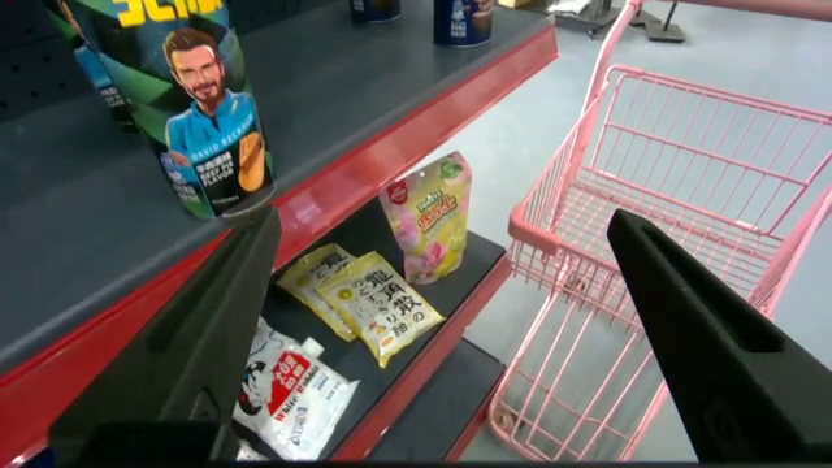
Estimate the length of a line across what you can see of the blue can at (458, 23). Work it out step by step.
True span ≈ 6.2 cm
Endpoints: (434, 23), (492, 23)
Span in pixels = 492 - 434 = 58 px
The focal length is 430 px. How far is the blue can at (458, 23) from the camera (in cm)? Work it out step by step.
Depth = focal length × true span / span in pixels = 430 × 6.2 / 58 = 46.0 cm
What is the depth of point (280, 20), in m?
0.57
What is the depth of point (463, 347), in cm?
108.4
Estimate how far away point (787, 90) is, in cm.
233.2
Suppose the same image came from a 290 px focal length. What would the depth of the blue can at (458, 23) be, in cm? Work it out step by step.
Depth = focal length × true span / span in pixels = 290 × 6.2 / 58 = 31.0 cm
